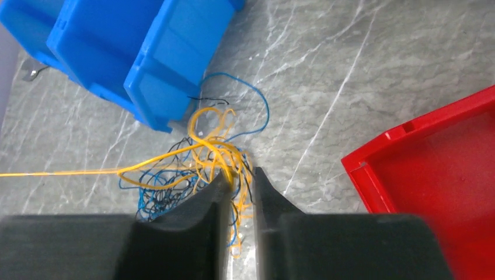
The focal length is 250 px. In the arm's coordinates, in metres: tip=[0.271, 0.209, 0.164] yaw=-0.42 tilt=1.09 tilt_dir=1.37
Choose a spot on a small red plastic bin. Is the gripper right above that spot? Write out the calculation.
Small red plastic bin: at (421, 169)
Going straight down, the gripper lands at: (301, 177)
Offset right in the image ~ 0.118 m
Offset up in the image ~ 0.006 m
Image right, in the arm's axes = (cos(yaw), sin(yaw)) = (cos(-0.42), sin(-0.42)) = (0.913, -0.408)
Image up, in the arm's axes = (-sin(yaw), cos(yaw)) = (0.408, 0.913)
Move = offset right * image right + offset up * image up = 0.118 * (0.913, -0.408) + 0.006 * (0.408, 0.913) = (0.110, -0.043) m
Target = tip + move = (0.271, 0.209) + (0.110, -0.043) = (0.381, 0.166) m
Length of the move = sqrt(0.110**2 + (-0.043)**2) = 0.118 m
Lined up (within 0.02 m)? 0.118 >= 0.02, so no
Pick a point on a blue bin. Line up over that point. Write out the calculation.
Blue bin: at (131, 46)
Going straight down, the gripper lands at: (301, 177)
Offset right in the image ~ -0.246 m
Offset up in the image ~ 0.199 m
Image right, in the arm's axes = (cos(yaw), sin(yaw)) = (cos(-0.42), sin(-0.42)) = (0.913, -0.408)
Image up, in the arm's axes = (-sin(yaw), cos(yaw)) = (0.408, 0.913)
Move = offset right * image right + offset up * image up = -0.246 * (0.913, -0.408) + 0.199 * (0.408, 0.913) = (-0.143, 0.282) m
Target = tip + move = (0.271, 0.209) + (-0.143, 0.282) = (0.128, 0.491) m
Length of the move = sqrt((-0.143)**2 + 0.282**2) = 0.316 m
Lined up already (within 0.02 m)? 0.316 >= 0.02, so no
